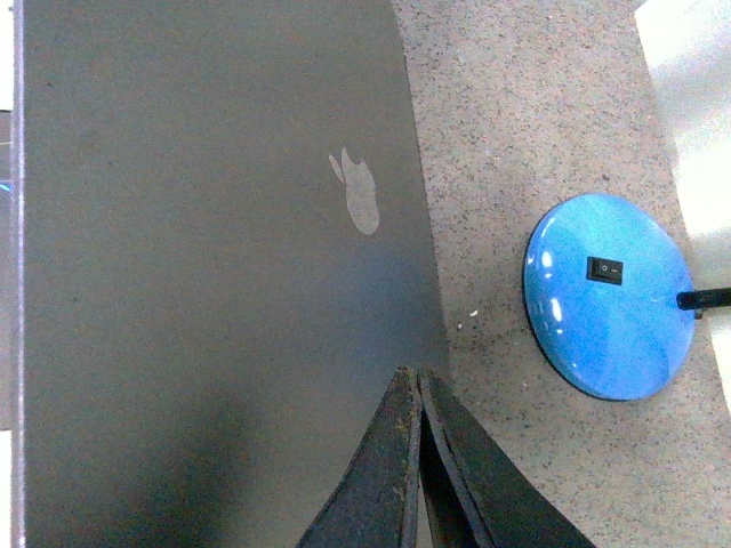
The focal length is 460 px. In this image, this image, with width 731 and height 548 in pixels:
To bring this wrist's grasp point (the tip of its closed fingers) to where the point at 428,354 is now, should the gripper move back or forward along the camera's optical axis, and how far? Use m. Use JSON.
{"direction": "forward", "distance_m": 0.138}

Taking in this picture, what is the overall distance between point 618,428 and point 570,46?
286 mm

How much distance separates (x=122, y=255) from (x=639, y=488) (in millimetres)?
333

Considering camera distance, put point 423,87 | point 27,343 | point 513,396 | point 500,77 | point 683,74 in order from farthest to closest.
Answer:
1. point 683,74
2. point 500,77
3. point 423,87
4. point 513,396
5. point 27,343

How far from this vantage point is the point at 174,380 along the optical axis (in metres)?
0.09

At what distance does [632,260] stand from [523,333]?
3.40 inches

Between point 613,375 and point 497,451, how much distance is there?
0.25m

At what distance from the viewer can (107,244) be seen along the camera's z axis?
0.08 m

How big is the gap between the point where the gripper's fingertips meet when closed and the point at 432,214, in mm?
190

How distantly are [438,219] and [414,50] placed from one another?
11.6cm

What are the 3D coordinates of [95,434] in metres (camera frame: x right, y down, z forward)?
(-0.046, 0.026, 0.077)

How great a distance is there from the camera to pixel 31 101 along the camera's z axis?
78 mm

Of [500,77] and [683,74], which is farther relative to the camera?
[683,74]

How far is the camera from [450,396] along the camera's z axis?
0.09 metres

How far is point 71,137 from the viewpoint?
82 millimetres

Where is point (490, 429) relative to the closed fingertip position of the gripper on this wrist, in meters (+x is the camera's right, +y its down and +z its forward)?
(0.064, 0.064, 0.161)

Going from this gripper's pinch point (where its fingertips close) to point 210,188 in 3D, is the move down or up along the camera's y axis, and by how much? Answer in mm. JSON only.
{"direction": "up", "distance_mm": 44}

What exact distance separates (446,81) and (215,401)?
271 millimetres

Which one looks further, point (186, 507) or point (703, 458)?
point (703, 458)

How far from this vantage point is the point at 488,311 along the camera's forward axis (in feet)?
0.91

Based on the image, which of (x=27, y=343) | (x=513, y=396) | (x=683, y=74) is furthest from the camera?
(x=683, y=74)

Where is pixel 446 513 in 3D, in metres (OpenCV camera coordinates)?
(0.014, 0.041, 0.079)

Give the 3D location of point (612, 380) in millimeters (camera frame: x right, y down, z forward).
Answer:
(154, 63, 283)

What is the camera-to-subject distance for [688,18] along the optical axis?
0.35m

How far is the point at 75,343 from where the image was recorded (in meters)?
0.08

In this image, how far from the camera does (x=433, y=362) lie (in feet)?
0.79

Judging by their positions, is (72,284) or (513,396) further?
(513,396)
